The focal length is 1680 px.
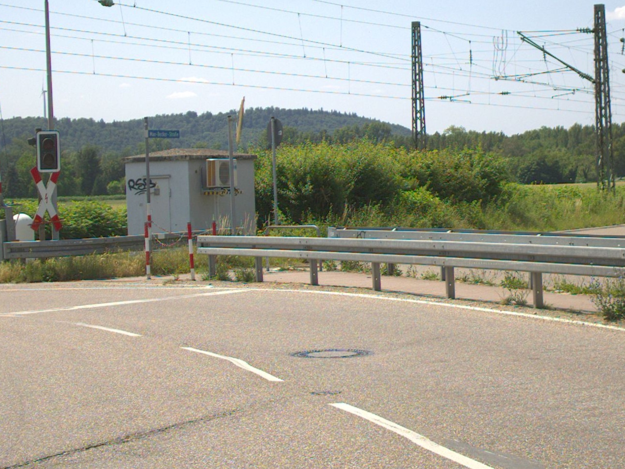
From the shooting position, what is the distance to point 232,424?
11132mm

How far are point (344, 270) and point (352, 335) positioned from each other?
11.3m

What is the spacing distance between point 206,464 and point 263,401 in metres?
2.83

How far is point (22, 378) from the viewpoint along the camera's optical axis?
46.3 ft

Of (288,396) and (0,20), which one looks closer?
(288,396)

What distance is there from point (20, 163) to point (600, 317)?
17.6 m

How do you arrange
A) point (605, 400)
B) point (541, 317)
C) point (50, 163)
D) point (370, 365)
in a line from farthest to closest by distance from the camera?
point (50, 163) → point (541, 317) → point (370, 365) → point (605, 400)

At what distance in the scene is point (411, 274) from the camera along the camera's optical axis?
85.3 ft

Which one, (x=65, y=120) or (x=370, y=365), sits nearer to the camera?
(x=370, y=365)

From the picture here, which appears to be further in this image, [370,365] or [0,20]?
[0,20]

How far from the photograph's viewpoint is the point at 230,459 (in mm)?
9558

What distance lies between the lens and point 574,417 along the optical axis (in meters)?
11.1

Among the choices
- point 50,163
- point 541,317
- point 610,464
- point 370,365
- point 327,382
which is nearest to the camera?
point 610,464

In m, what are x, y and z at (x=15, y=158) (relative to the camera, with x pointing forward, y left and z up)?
(32.45, 5.71, 1.46)

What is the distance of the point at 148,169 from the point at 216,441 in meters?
27.1

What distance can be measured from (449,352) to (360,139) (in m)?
29.0

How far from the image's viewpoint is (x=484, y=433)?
10.4 meters

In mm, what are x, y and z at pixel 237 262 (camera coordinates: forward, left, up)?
(31365, 1412, -509)

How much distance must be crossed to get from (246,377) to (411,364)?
1709 millimetres

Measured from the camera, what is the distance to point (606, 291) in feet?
67.7

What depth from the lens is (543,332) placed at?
16.9 m

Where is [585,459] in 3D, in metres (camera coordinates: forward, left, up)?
(9.39, -1.53, -1.25)

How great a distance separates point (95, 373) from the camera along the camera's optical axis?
14.4 m
